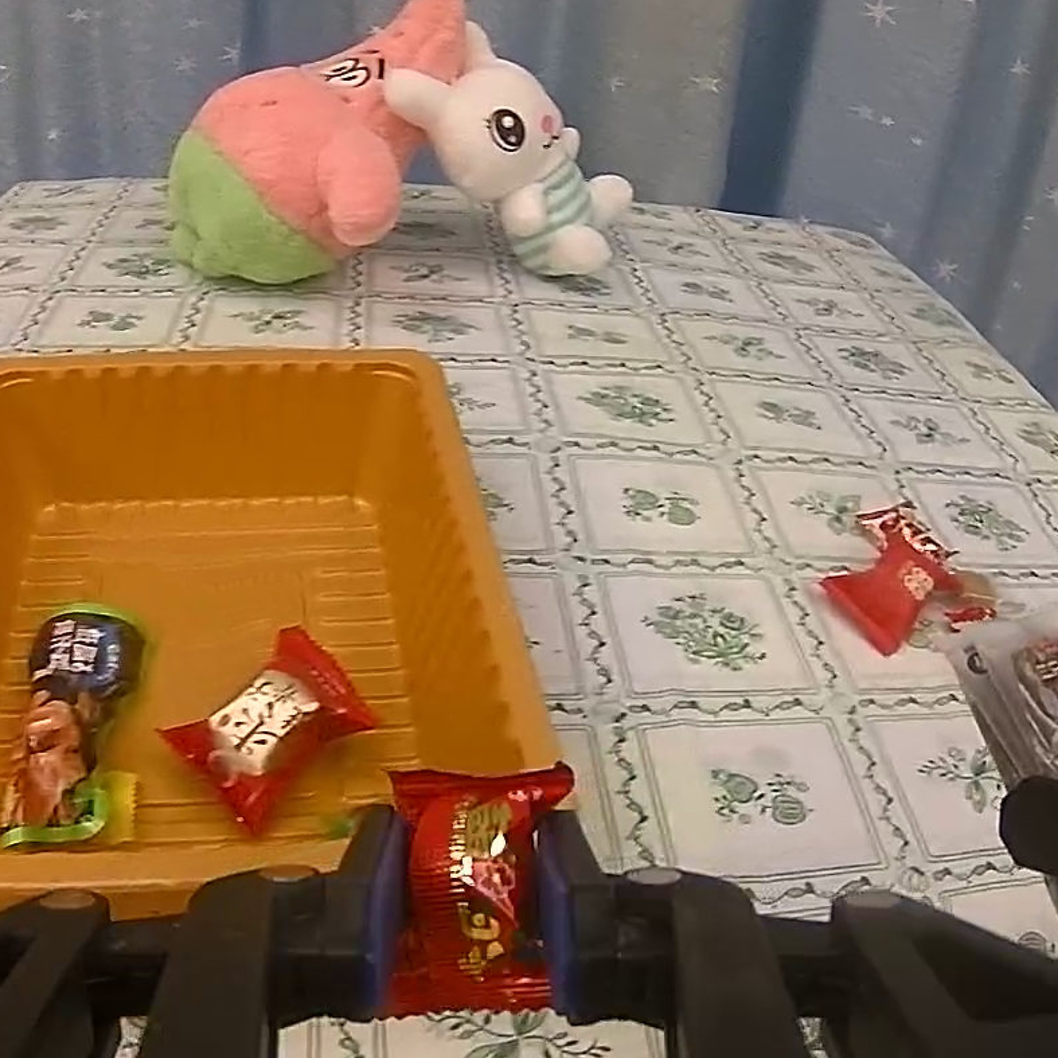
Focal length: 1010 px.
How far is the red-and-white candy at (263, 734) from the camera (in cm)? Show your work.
Actual size ≈ 6.1 cm
Edge pixels: (208, 783), (342, 667)
Size in the image = √((342 - 208)² + (783 - 667)²) = 177 px
Distance from the camera = focal length · actual size / size in the image = 1010 · 6.1 / 177 = 34.8 cm
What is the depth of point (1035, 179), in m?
0.845
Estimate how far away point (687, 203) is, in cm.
85.3
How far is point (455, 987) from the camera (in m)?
0.126
